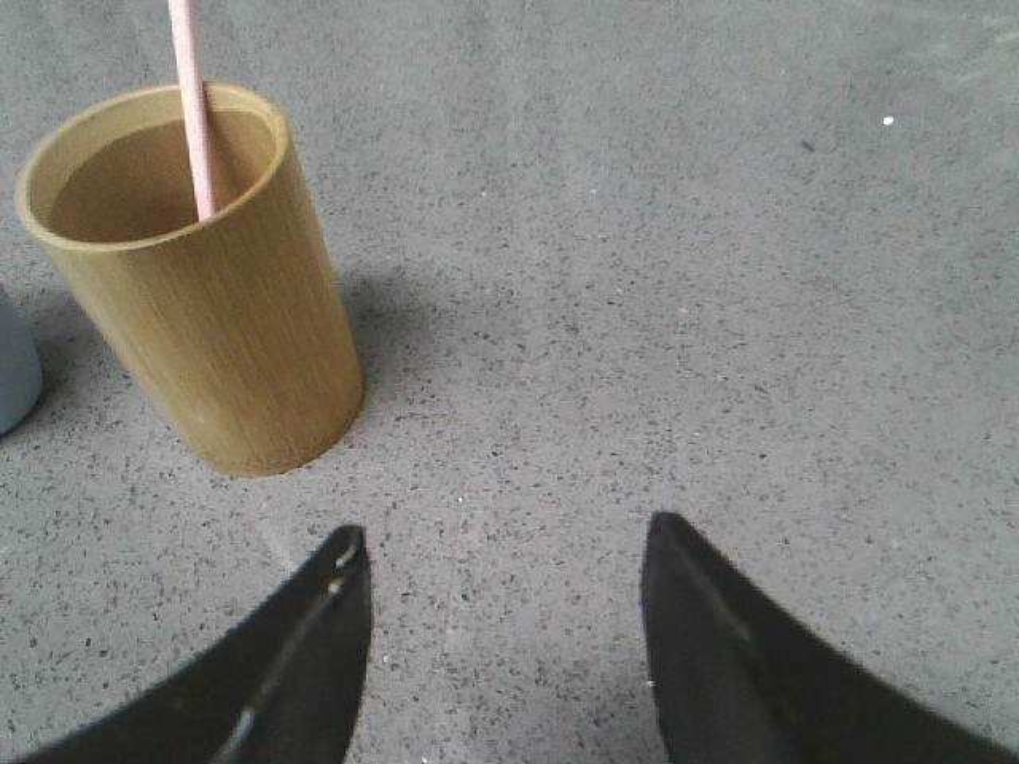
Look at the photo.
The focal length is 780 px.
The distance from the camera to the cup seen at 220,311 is 24 cm.
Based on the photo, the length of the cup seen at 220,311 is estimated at 15 cm.
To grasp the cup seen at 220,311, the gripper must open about 8 cm.
